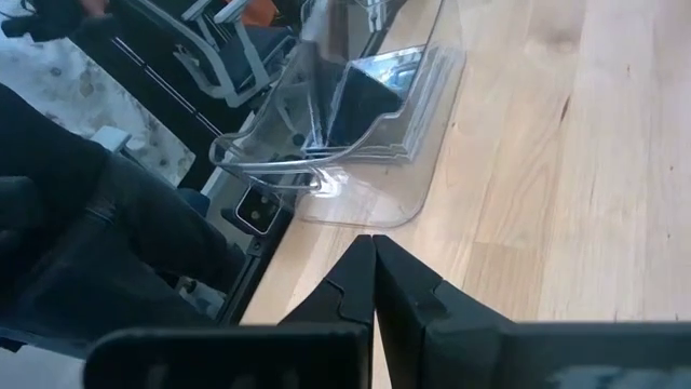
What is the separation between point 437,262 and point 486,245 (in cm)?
3.6

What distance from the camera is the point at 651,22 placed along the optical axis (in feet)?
0.910

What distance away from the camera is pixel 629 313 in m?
0.182

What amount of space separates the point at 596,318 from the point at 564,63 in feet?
0.721

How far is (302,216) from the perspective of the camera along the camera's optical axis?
1.166ft

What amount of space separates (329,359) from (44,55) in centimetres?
206.2

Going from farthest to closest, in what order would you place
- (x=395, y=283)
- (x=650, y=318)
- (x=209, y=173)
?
1. (x=209, y=173)
2. (x=650, y=318)
3. (x=395, y=283)

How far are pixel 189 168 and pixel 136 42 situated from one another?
71.8cm

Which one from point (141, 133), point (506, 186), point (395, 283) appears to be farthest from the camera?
point (141, 133)

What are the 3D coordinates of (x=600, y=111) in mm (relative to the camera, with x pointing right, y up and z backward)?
(193, 60, -256)

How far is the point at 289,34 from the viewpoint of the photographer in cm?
201.1

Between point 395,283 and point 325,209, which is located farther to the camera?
point 325,209

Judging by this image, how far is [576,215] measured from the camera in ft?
0.734

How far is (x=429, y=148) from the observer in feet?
1.054

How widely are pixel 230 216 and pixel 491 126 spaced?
0.253 meters

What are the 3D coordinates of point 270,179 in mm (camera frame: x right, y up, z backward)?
(-66, 12, -323)

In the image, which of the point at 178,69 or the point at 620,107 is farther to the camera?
the point at 178,69

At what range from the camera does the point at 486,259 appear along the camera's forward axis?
0.237 metres

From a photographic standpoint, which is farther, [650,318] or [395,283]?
[650,318]

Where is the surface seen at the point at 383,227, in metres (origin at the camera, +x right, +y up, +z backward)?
(0.036, -0.030, -0.297)

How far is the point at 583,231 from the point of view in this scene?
216 millimetres

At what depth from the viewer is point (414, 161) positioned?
0.317m

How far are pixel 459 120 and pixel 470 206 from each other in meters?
0.097
